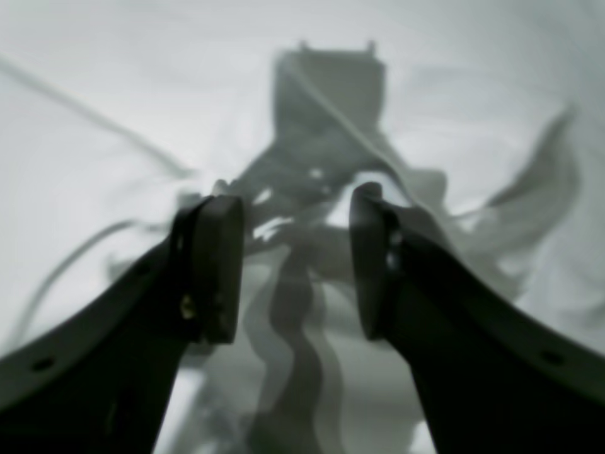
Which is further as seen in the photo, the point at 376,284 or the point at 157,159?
the point at 157,159

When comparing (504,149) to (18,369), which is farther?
(504,149)

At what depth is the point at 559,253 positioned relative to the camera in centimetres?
16.8

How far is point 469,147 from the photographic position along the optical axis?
163mm

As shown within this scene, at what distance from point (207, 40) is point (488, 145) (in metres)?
0.136

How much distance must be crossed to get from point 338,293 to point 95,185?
0.115 meters

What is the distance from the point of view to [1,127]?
13.6 cm

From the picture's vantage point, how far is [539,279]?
0.541 feet

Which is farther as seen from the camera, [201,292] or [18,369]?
[201,292]

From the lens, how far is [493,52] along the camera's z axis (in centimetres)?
16.1

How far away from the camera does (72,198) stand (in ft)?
0.468

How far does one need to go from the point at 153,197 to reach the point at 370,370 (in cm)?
12.5

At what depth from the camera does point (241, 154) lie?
0.150 meters

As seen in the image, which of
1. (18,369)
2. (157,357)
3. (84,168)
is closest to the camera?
(18,369)

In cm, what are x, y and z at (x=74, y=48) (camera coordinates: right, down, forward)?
(-9.5, -7.5, 14.0)

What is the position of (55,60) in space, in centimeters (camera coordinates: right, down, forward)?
(-10.3, -6.9, 13.9)

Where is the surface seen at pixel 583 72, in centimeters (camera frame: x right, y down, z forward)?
(13.2, -7.2, 16.5)

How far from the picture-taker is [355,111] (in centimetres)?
15.8

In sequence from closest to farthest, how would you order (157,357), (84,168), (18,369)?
1. (18,369)
2. (157,357)
3. (84,168)

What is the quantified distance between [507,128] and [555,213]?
0.047 meters

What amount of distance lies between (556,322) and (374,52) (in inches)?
5.96

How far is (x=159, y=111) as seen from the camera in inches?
5.80

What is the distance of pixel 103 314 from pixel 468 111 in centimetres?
16.7
